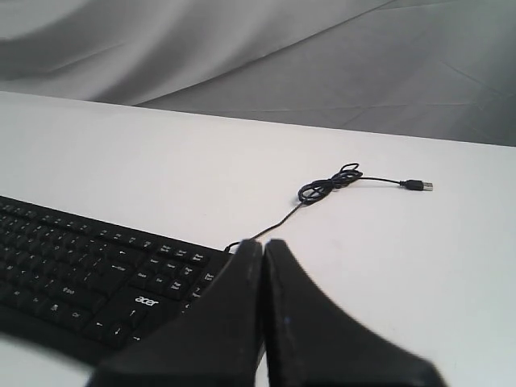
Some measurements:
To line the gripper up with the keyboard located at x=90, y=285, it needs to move 15.1 cm to the left.
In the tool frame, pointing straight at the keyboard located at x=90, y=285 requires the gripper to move down.
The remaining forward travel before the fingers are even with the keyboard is 20.9 cm.
